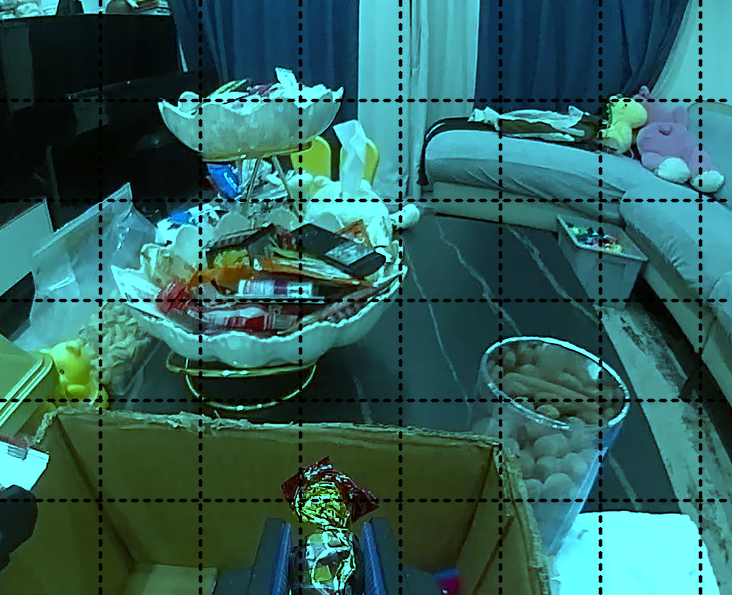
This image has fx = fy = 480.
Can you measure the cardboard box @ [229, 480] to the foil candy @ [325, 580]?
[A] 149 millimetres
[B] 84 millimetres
[A] 149 millimetres
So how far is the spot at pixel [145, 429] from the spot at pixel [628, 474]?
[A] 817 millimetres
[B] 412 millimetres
[B] 412 millimetres
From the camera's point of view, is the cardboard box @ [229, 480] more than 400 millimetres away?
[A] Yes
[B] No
[B] No
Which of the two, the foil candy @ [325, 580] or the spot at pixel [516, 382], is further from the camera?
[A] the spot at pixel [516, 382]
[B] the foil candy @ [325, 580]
[A] the spot at pixel [516, 382]
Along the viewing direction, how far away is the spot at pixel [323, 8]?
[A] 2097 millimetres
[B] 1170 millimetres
[A] 2097 millimetres
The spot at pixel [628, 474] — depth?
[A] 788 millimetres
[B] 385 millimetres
[B] 385 millimetres
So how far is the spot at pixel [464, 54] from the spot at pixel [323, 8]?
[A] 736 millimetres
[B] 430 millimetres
[A] 736 millimetres
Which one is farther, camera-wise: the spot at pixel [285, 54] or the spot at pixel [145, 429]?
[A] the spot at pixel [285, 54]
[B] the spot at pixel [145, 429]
[A] the spot at pixel [285, 54]
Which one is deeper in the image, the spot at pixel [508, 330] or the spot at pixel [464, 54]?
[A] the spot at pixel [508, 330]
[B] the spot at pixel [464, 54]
[B] the spot at pixel [464, 54]
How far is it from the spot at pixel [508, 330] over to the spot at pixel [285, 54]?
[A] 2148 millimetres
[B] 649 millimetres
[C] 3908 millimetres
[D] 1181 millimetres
[A] 2148 millimetres
